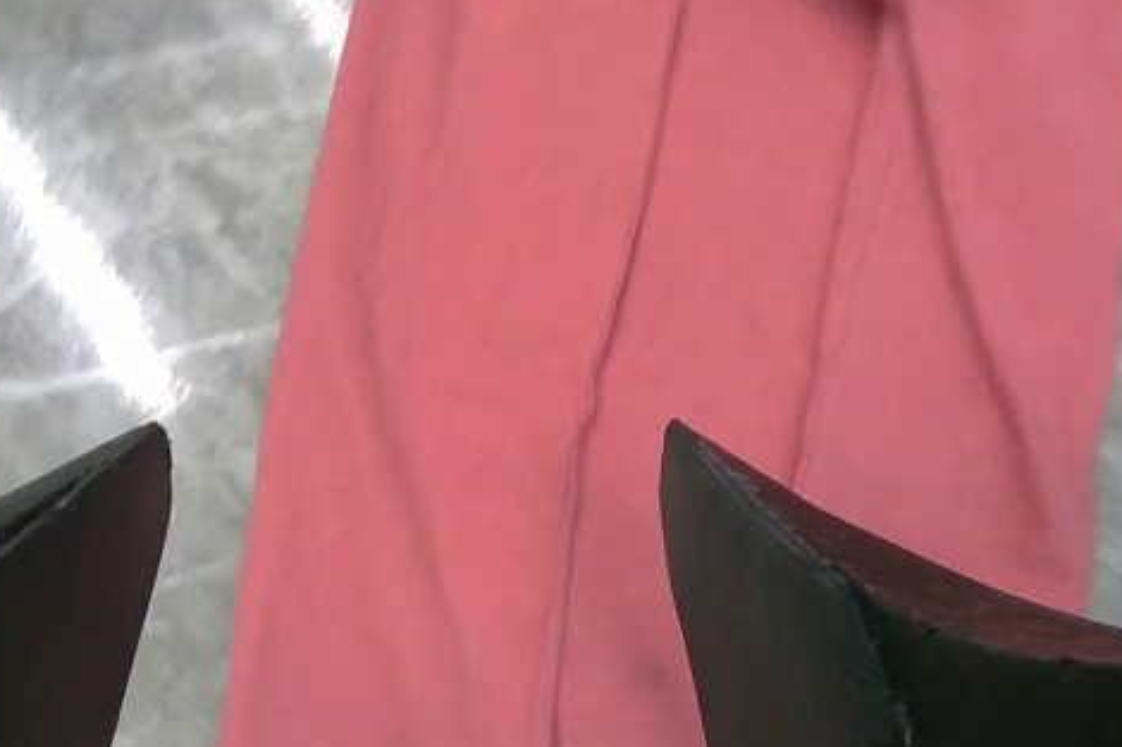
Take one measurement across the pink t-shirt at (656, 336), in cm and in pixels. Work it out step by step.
Actual size ≈ 28.1 cm
Edge pixels: (291, 291), (1106, 392)
Size in pixels = √((1106 − 291)² + (392 − 291)²) = 821 px
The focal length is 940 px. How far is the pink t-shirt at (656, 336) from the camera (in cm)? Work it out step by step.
Depth = focal length × actual size ÷ size in pixels = 940 × 28.1 ÷ 821 = 32.2 cm
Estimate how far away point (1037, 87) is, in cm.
32.4
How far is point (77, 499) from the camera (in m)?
0.11
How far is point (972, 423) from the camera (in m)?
0.32
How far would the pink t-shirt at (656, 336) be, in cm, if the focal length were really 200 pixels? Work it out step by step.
Depth = focal length × actual size ÷ size in pixels = 200 × 28.1 ÷ 821 = 6.8 cm
